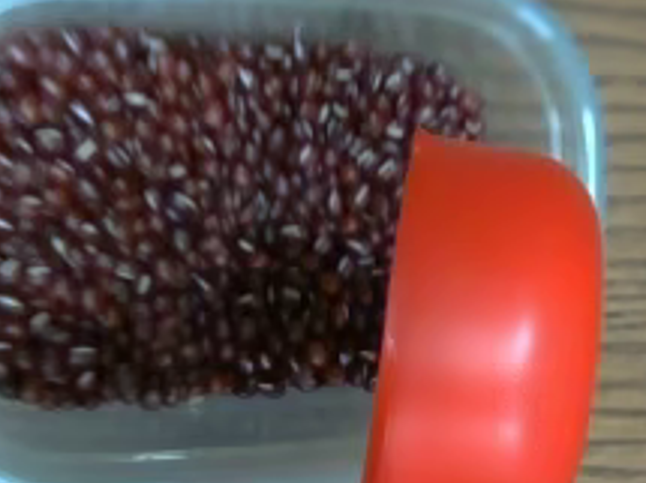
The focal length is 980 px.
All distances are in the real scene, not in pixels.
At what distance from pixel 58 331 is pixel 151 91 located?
0.061 metres

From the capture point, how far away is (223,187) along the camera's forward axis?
250 millimetres

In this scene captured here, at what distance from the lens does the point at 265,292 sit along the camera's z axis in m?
0.260

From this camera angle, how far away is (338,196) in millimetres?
261

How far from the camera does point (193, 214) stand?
0.810ft

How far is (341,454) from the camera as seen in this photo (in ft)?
0.949

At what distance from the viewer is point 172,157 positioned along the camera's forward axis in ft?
0.792

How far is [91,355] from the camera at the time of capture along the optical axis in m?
0.238

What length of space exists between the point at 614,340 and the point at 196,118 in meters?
0.157

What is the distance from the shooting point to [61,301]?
23.3cm

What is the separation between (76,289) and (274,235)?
0.054 meters

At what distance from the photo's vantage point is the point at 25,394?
0.744ft

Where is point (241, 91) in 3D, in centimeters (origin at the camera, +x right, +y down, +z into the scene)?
(-1.9, -3.7, 24.7)

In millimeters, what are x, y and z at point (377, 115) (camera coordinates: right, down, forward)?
(14, -32, 255)

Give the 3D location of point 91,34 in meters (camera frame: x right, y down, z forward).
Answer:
(-0.051, -0.046, 0.227)

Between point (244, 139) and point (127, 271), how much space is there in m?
0.044
